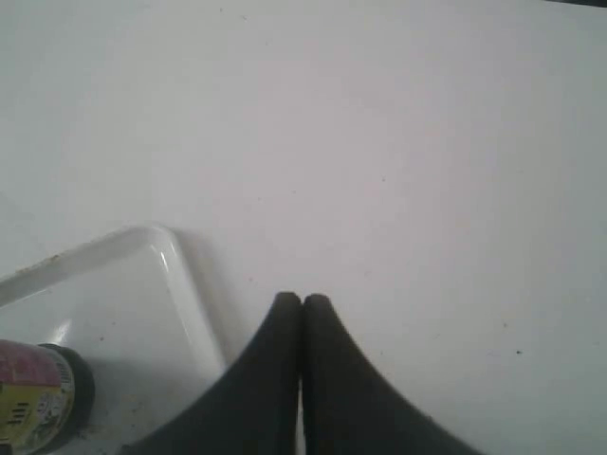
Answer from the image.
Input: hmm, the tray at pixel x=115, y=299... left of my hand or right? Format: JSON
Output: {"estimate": "left"}
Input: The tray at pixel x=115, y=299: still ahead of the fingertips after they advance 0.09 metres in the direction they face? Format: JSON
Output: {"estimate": true}
